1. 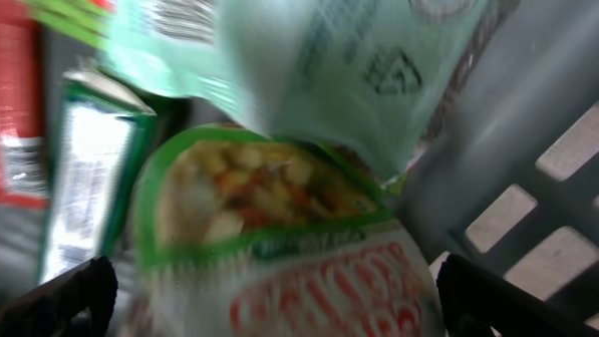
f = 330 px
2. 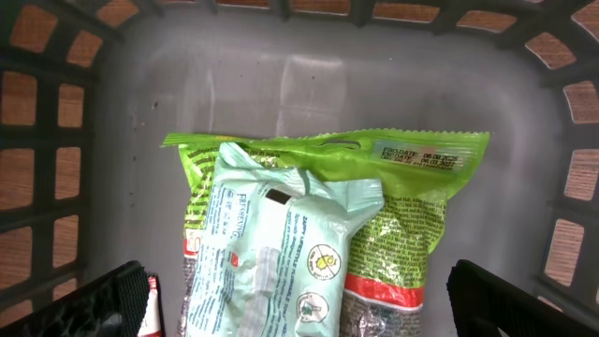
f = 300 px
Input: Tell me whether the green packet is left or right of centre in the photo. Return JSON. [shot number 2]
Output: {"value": "right"}
